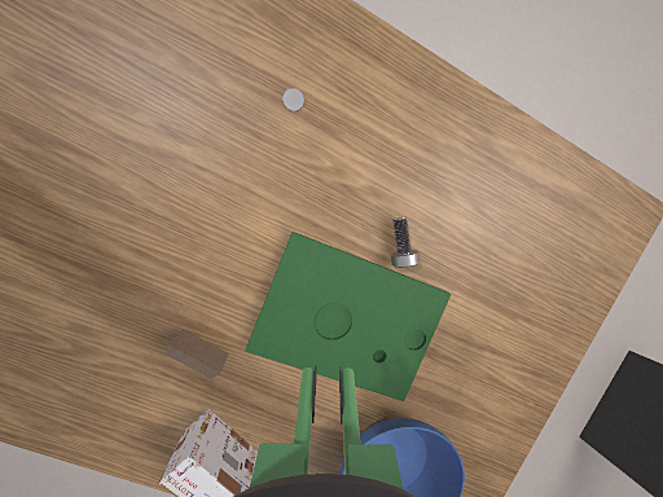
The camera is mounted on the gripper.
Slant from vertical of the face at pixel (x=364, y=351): 90 deg
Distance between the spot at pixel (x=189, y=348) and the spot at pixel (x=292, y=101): 266 millimeters
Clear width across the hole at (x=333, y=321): 42 millimeters
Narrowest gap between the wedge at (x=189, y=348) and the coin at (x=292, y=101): 254 millimeters
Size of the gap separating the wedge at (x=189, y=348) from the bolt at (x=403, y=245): 203 millimeters
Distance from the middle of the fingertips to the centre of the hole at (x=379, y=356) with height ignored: 114 millimeters
